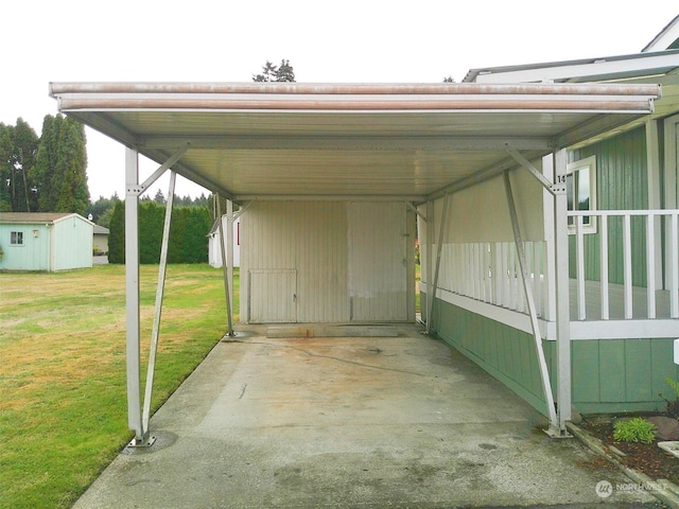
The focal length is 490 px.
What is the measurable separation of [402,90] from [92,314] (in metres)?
9.73

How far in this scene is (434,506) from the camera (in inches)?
108

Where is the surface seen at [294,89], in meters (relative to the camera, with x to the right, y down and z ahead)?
(-0.28, -1.01, 2.98)

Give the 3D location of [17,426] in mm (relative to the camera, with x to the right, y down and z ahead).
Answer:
(-2651, 1419, 4000)

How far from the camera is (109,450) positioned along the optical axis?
351 centimetres

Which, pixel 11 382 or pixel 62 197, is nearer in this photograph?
pixel 11 382

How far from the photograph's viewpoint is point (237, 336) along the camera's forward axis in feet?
26.7

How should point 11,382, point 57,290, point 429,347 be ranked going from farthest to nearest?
point 57,290 → point 429,347 → point 11,382

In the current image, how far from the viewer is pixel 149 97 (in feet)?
9.81

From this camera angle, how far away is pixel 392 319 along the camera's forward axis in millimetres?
9523

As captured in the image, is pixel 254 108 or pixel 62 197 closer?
pixel 254 108

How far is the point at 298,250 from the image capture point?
941 centimetres

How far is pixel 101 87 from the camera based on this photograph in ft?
9.79

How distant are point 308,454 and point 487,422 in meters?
1.61

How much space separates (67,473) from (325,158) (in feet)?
11.6

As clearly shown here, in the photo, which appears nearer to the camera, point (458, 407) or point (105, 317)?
point (458, 407)

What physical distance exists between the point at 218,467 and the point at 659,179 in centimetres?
575

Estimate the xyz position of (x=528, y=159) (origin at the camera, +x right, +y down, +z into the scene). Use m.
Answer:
(1.76, -0.88, 4.50)

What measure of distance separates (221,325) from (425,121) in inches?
273

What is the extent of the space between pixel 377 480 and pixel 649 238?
9.98 feet

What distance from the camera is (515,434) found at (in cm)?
383

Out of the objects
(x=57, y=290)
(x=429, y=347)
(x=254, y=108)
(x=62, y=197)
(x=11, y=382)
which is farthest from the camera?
(x=62, y=197)

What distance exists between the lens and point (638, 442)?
11.5 feet
